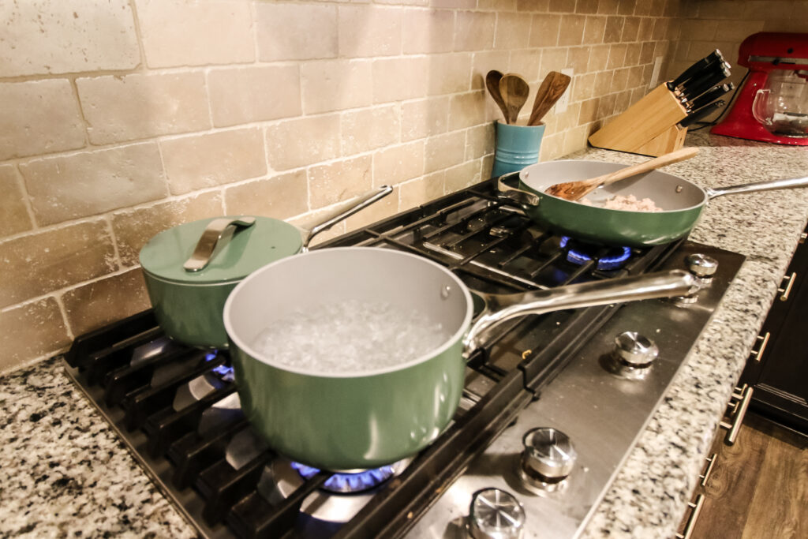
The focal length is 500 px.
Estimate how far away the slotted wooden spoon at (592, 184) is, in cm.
89.0
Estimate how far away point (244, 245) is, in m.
0.523
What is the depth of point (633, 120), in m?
1.533
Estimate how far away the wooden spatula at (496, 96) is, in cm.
110.9
